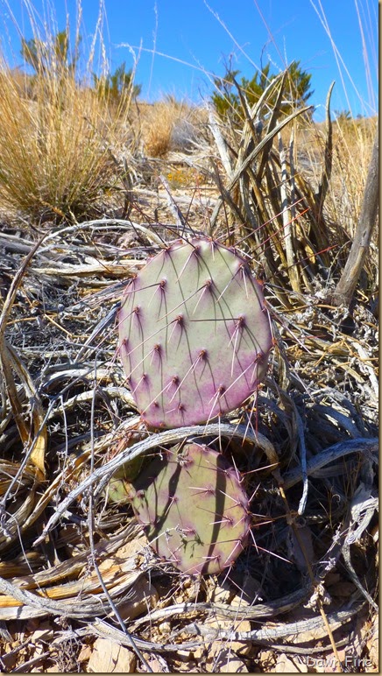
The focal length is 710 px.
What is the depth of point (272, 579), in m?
0.60
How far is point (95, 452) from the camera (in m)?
0.62
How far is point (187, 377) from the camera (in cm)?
51.6
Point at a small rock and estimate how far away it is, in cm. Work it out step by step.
Position in the image: (111, 658)
Edge pixels: (91, 655), (136, 662)
Span in the image = sqrt((136 - 91)**2 + (662 - 655)**2) = 46 px
Real span ~ 3.6 cm
Depth = focal length * real span / span in the image = 710 * 3.6 / 46 = 55.6 cm
